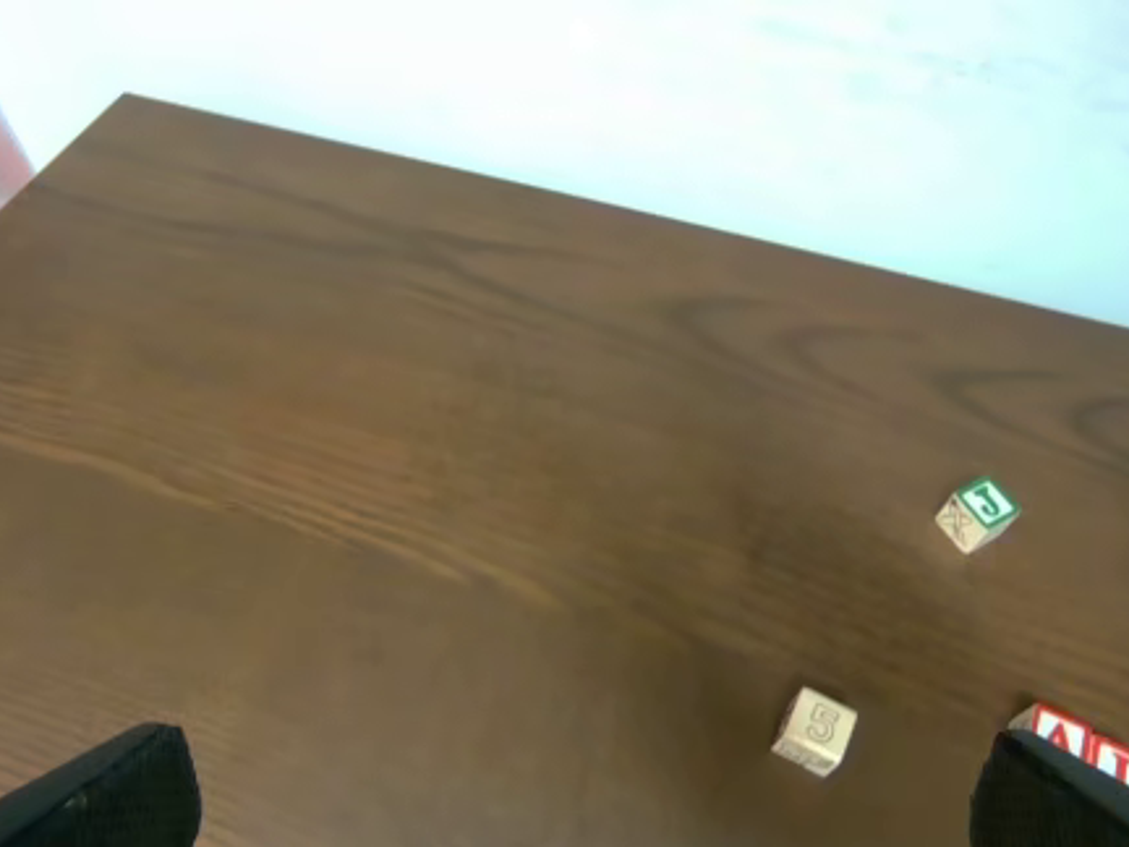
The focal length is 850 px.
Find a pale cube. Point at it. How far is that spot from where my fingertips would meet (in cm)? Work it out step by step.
Where the fingertips would meet: at (570, 771), depth ≈ 9.5 cm
Pale cube: at (981, 511), depth ≈ 50.2 cm
Forward = object depth - fingertip depth = 50.2 - 9.5 = 40.7 cm
Right of the fingertips ≈ 24.0 cm
Down from the fingertips ≈ -1.0 cm
Straight-line distance = sqrt(forward^2 + right^2 + down^2) = sqrt(40.7^2 + 24.0^2 + (-1.0)^2) = 47.3 cm
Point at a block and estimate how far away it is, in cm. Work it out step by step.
Position in the image: (819, 720)
Edges: (800, 763), (830, 699)
Span in the image = sqrt((830 - 800)^2 + (763 - 699)^2) = 71 px
Real span ≈ 3.6 cm
Depth = focal length * real span / span in the image = 850 * 3.6 / 71 = 43.1 cm
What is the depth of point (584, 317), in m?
0.61
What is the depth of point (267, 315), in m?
0.60
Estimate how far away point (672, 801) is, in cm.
43.0
